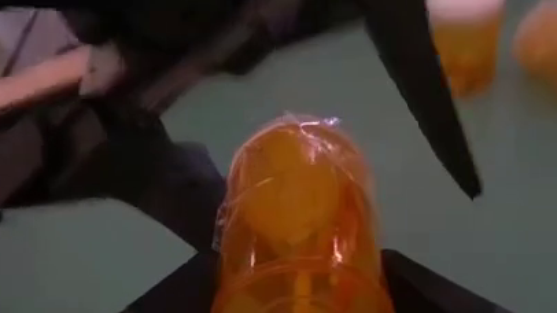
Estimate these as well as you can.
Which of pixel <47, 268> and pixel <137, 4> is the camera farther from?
pixel <47, 268>

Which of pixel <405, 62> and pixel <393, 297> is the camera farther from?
pixel <405, 62>

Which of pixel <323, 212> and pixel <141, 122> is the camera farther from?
pixel <141, 122>

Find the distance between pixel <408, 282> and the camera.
8.6 centimetres

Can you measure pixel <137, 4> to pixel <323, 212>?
7.3 centimetres

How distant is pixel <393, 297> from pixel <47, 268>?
29.8 centimetres

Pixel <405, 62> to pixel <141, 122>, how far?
7.9 centimetres

